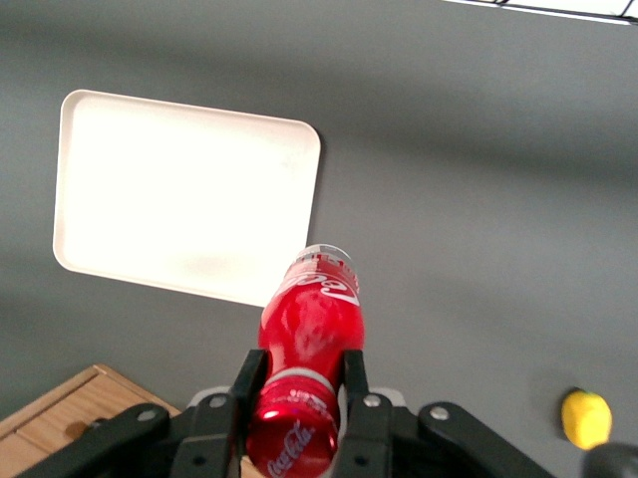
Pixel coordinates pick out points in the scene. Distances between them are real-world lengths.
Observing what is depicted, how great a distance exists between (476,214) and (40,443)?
0.611 meters

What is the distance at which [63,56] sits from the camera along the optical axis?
1.766 ft

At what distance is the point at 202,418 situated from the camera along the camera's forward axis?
10.0 centimetres

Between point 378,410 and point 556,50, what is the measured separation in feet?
1.846

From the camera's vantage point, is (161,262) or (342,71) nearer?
(342,71)

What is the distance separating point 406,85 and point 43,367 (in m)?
0.697

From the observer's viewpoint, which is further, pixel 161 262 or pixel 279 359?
pixel 161 262

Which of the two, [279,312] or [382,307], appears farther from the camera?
[382,307]

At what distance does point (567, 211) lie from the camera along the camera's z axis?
514 millimetres

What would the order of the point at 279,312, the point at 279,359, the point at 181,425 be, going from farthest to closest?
the point at 279,312 → the point at 279,359 → the point at 181,425

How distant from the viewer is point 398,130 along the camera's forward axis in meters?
0.518

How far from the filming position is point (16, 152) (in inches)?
22.10

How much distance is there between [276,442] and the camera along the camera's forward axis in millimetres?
104

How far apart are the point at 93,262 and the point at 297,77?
0.407m

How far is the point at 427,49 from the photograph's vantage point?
0.502 metres

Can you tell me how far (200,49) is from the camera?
0.523 m

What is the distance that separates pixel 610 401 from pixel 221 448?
0.654 meters

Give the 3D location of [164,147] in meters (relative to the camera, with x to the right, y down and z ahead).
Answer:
(-0.225, -0.131, 0.544)

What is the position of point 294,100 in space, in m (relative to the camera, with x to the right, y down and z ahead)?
(-0.040, -0.190, 0.522)

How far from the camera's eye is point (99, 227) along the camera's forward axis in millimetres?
567

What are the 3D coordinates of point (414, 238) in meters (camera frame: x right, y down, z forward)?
(0.126, -0.001, 0.534)

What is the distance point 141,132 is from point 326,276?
1.561 feet

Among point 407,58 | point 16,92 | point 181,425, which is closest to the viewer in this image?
point 181,425
